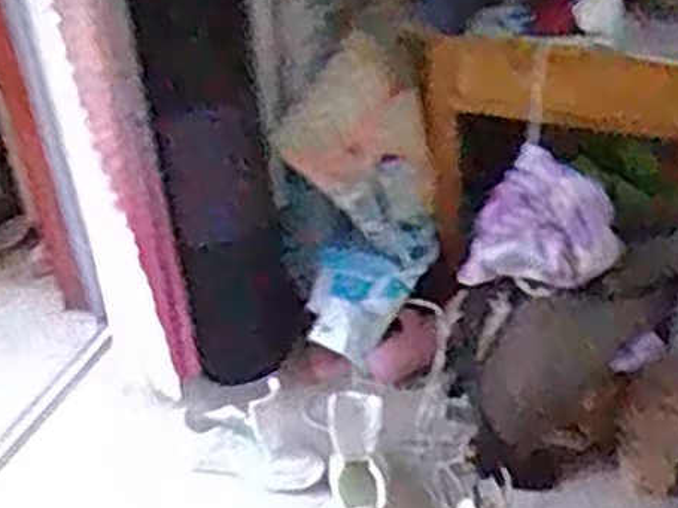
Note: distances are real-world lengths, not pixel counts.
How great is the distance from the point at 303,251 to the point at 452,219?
298 mm

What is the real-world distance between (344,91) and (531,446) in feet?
2.361

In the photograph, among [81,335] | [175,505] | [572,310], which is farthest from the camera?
[81,335]

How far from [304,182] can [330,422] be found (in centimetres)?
45.8

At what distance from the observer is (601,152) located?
77.32 inches

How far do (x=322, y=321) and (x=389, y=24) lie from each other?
1.897 ft

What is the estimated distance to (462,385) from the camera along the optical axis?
1912 millimetres

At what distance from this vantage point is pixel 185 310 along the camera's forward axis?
7.118ft

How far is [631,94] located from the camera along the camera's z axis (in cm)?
189.0

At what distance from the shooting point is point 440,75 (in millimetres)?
1942

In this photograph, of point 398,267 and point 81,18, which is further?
point 398,267

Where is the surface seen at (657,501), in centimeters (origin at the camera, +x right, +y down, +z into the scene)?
(51.0, 39.6, 174.8)

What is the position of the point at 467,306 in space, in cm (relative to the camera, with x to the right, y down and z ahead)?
(22.3, 9.1, 189.7)

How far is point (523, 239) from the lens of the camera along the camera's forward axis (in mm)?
1829

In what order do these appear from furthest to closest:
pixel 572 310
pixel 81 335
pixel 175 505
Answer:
pixel 81 335 → pixel 175 505 → pixel 572 310

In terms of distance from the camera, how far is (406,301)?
83.31 inches

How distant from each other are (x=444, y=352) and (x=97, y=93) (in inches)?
30.20

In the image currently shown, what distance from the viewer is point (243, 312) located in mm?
2167

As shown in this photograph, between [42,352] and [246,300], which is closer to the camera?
[246,300]

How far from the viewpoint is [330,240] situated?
6.921 feet

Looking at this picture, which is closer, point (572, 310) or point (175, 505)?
point (572, 310)

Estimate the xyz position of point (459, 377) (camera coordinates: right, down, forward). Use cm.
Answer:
(21.2, 21.8, 192.2)

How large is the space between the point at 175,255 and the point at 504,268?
677mm
